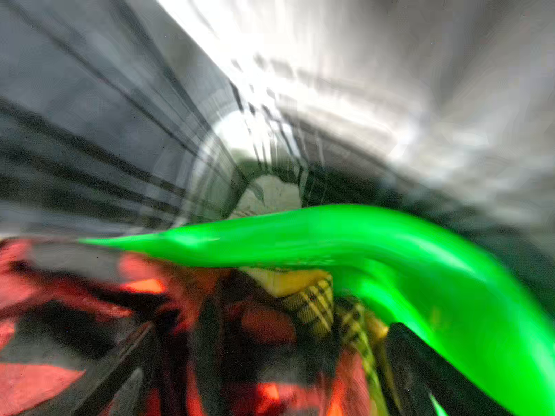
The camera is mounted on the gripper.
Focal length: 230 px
how far apart the surface at x=139, y=379 and the surface at x=423, y=331
Reply in plain English. -> distance from the surface at x=139, y=379 to the surface at x=423, y=331 is roughly 14 cm
Okay, how far behind the surface at x=423, y=331 does the surface at x=248, y=156 sit? Reply in plain English. -> Measured from the camera, the surface at x=248, y=156 sits behind the surface at x=423, y=331 by 5 cm.
How far does the camera sit from the surface at x=146, y=398? Reply in plain English. -> The camera sees the surface at x=146, y=398 at a depth of 8 cm.
Distance of the surface at x=161, y=383 from the lens? Reply in plain English. -> Along the camera's viewing axis, the surface at x=161, y=383 is 9 cm out.
the depth at the surface at x=191, y=306? Reply in plain English. -> The distance between the lens and the surface at x=191, y=306 is 10 cm.
The surface at x=112, y=355 closer than 10 cm to the lens? -> Yep.
Guess how far the surface at x=139, y=379 is from the lens. Reply in plain English. -> In camera coordinates, the surface at x=139, y=379 has a depth of 7 cm.
